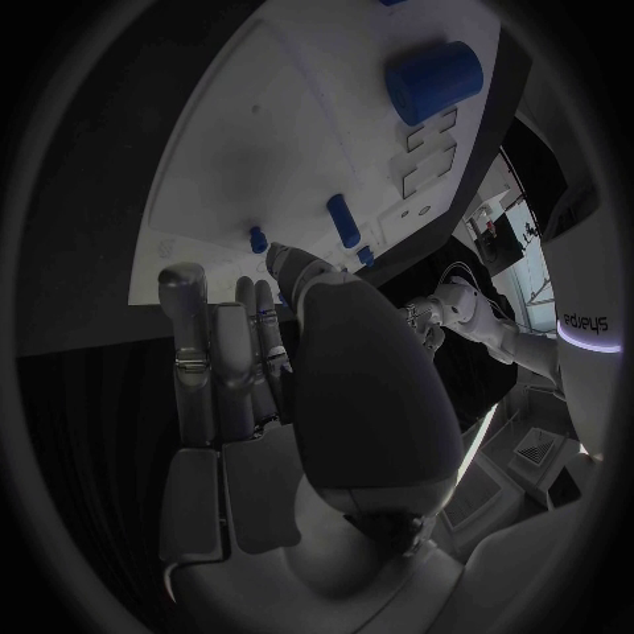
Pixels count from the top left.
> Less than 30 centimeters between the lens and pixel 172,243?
yep
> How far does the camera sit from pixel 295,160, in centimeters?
roughly 9.6 centimeters
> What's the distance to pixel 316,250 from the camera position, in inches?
roughly 9.3 inches
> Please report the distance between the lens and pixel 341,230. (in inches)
roughly 5.4 inches
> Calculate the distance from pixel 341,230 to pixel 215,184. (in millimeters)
roughly 97 millimeters
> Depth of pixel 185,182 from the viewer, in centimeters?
roughly 7.2 centimeters
